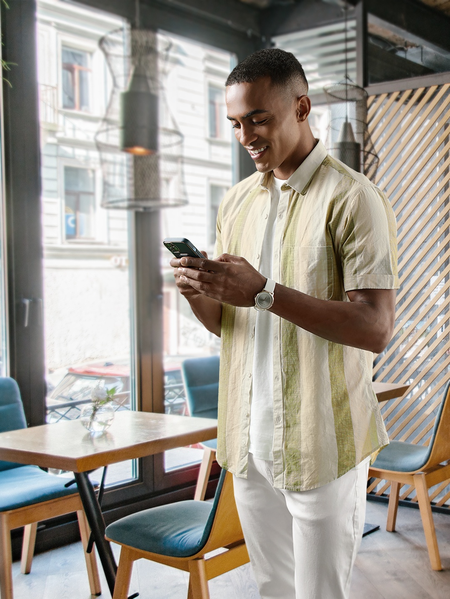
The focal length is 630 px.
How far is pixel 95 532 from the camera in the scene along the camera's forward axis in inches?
87.7

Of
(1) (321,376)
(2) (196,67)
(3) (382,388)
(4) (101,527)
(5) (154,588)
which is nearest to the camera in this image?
(1) (321,376)

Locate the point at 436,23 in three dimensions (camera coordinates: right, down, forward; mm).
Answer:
(1285, -1683, 3830)

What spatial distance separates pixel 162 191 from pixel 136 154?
0.25 meters

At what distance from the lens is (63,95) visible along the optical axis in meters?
3.33

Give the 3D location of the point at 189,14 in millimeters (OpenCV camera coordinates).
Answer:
(-225, -1822, 4012)

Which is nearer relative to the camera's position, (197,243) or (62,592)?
(62,592)

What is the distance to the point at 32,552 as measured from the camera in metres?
2.84

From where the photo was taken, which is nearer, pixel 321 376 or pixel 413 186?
pixel 321 376

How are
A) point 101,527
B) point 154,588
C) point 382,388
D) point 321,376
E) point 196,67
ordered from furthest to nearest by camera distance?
point 196,67 > point 382,388 > point 154,588 > point 101,527 > point 321,376

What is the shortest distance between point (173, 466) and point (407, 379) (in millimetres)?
1526

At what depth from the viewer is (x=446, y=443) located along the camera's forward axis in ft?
9.80

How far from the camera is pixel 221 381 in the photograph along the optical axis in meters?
1.47

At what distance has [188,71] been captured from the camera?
404 cm

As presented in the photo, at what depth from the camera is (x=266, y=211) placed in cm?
146

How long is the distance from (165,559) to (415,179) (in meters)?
2.81

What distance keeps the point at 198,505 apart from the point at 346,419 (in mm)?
1095

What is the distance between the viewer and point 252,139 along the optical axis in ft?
4.35

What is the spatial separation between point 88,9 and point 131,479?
2.65m

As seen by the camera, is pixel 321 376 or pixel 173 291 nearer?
pixel 321 376

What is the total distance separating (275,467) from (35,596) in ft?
5.97

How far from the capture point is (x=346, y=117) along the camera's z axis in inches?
140

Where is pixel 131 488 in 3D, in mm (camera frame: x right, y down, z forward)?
(-531, 1077, 3570)
